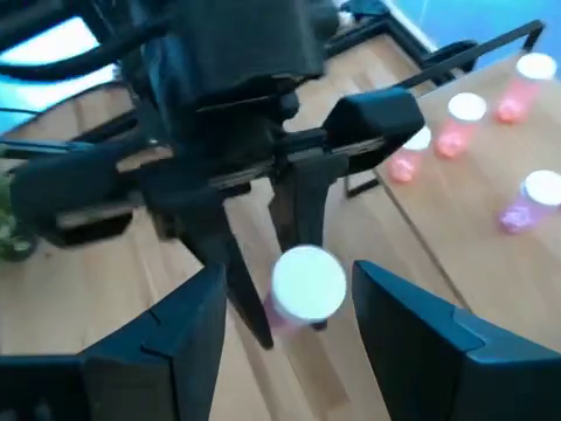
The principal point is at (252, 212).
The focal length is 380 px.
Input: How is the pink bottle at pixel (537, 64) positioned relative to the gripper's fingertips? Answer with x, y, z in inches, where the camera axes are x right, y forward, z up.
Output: (8.3, 7.6, 5.3)
